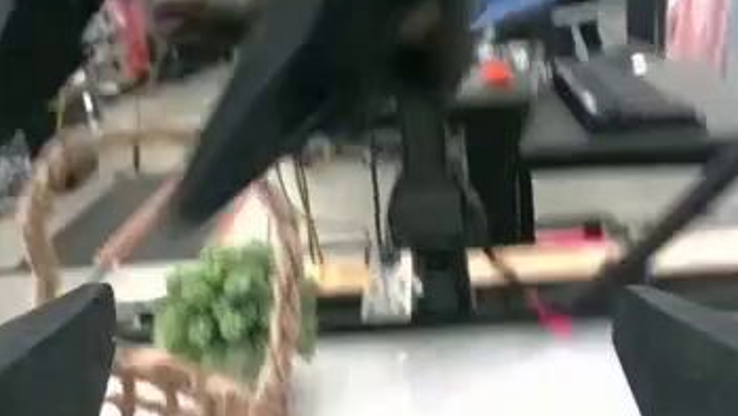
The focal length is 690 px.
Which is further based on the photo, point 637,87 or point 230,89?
point 637,87

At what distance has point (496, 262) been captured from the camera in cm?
79.7

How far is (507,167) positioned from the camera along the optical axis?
1084mm

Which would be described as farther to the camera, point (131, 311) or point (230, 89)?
point (131, 311)

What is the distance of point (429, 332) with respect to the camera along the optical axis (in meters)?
0.696

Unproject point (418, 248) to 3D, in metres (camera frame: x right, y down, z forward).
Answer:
(0.045, 0.038, 0.651)

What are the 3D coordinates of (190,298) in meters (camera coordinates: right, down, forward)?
(-0.148, 0.075, 0.556)

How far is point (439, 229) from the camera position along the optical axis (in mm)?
640

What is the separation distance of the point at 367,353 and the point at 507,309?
148mm

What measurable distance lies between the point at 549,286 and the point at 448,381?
0.176 m

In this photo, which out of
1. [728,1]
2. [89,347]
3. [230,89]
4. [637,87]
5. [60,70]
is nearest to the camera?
[89,347]

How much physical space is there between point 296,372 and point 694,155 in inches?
25.38

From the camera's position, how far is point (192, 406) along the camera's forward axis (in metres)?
0.318

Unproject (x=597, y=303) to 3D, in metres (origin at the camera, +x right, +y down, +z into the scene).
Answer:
(0.217, 0.091, 0.678)

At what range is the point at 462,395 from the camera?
1.957ft

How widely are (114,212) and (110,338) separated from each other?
3646mm

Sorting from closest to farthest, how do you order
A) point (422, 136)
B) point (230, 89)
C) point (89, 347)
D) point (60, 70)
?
1. point (89, 347)
2. point (230, 89)
3. point (60, 70)
4. point (422, 136)

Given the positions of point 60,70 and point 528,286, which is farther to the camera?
point 528,286

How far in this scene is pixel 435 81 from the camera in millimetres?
214

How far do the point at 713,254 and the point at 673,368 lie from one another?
74.6cm

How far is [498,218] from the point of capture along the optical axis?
1116 mm

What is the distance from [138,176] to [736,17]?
3402 millimetres

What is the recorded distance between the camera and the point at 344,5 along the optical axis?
0.578 ft
